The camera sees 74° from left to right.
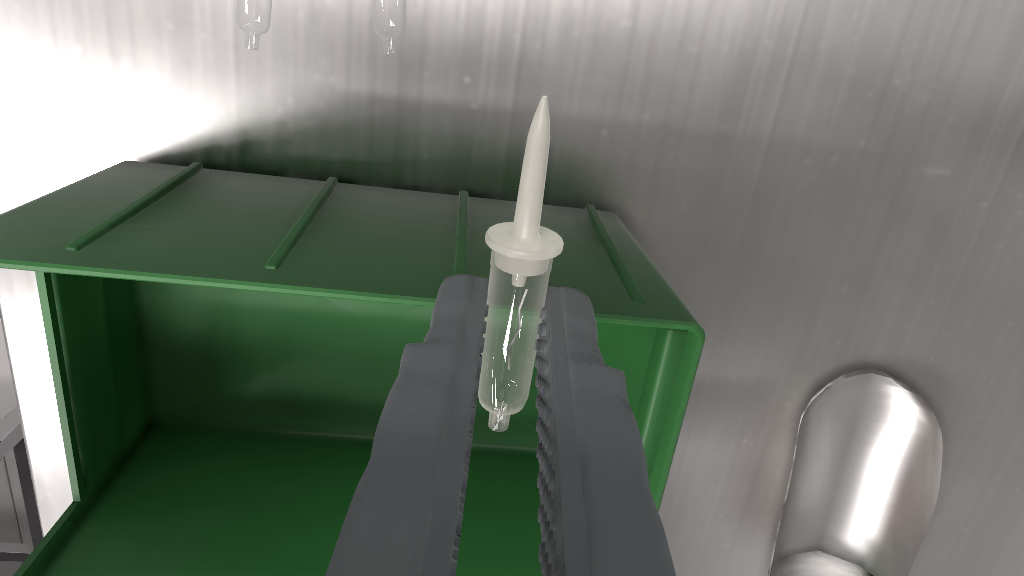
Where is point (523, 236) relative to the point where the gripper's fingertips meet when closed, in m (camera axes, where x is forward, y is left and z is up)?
(-0.018, -0.002, 0.017)

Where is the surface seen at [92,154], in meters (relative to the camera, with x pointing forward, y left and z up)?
(0.304, 0.186, 0.059)

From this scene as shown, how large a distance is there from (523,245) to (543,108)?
29mm

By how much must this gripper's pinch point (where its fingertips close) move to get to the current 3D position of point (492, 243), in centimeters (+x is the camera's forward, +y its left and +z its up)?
(-1.9, 0.5, 1.6)

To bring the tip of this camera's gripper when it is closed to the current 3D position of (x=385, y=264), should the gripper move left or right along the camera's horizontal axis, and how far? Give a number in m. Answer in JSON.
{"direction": "left", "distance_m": 0.042}

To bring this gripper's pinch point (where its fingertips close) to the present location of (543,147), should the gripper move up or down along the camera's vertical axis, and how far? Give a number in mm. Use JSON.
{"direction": "up", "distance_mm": 35}

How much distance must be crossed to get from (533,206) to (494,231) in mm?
12

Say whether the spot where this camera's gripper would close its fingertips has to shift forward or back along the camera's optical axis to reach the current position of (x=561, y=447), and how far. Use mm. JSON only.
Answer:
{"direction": "back", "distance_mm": 62}

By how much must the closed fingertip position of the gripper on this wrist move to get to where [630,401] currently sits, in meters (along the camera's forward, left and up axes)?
(0.109, -0.048, -0.040)

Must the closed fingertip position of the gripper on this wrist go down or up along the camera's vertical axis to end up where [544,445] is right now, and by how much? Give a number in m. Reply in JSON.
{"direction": "down", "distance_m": 0.021}

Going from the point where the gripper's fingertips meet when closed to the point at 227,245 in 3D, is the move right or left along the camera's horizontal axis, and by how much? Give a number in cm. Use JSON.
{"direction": "left", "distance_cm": 9.3}

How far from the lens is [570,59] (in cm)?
29.8

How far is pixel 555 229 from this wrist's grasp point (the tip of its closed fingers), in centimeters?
12.3

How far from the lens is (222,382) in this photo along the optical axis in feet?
1.15

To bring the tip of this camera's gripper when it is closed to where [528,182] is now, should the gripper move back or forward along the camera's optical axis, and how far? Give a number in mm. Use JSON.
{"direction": "back", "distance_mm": 23}

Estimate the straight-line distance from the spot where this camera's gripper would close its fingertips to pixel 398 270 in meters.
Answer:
0.07

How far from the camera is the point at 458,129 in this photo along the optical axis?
308 millimetres

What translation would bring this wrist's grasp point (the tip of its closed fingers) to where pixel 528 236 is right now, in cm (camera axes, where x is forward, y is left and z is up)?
(-1.8, -0.3, 1.7)

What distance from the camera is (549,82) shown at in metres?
0.30
